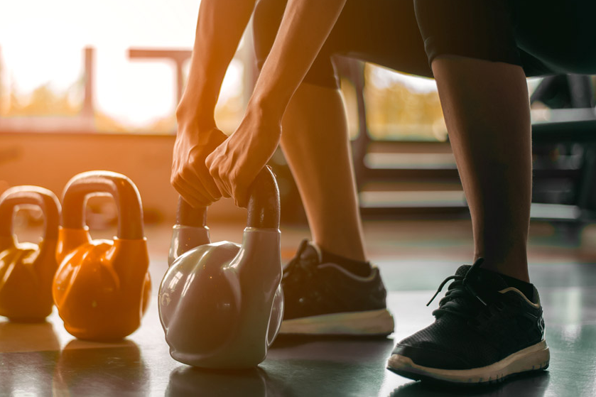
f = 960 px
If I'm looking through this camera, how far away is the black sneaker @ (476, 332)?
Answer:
The camera is 127.0 centimeters from the black sneaker @ (476, 332).
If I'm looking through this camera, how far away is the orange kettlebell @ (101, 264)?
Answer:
The camera is 148.4 centimeters from the orange kettlebell @ (101, 264).
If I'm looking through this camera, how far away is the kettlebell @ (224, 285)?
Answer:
The camera is 125.8 centimeters from the kettlebell @ (224, 285).
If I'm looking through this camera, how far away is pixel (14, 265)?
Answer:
The camera is 167.9 centimeters from pixel (14, 265).
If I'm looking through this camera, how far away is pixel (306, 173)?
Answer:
The camera is 161.7 centimeters from pixel (306, 173).
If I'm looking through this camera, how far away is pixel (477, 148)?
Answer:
The camera is 129.1 centimeters from pixel (477, 148).
